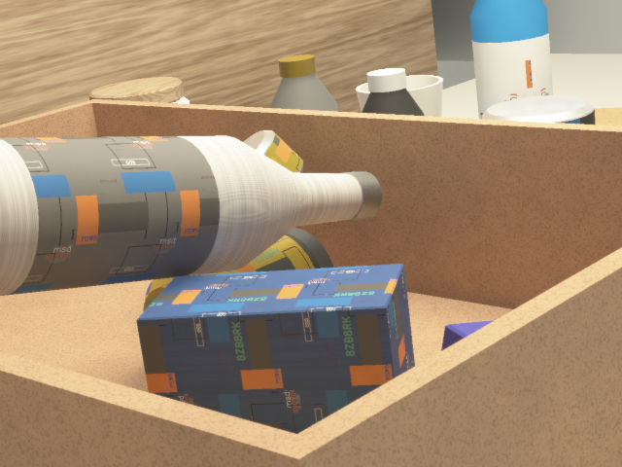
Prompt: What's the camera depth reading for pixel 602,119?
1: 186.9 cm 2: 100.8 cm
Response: 2

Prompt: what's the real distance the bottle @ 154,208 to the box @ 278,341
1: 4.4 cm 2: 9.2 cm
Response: 2

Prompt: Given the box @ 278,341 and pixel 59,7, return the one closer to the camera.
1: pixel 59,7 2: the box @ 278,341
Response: 2

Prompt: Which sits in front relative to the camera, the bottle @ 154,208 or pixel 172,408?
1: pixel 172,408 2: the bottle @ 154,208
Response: 1

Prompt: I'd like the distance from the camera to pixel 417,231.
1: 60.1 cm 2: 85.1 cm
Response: 2

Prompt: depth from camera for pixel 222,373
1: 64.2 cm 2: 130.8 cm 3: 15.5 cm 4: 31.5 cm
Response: 1

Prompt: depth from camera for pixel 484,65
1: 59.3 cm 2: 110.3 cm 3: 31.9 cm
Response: 2

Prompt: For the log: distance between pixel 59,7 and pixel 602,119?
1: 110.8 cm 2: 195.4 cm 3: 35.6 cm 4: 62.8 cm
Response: 4

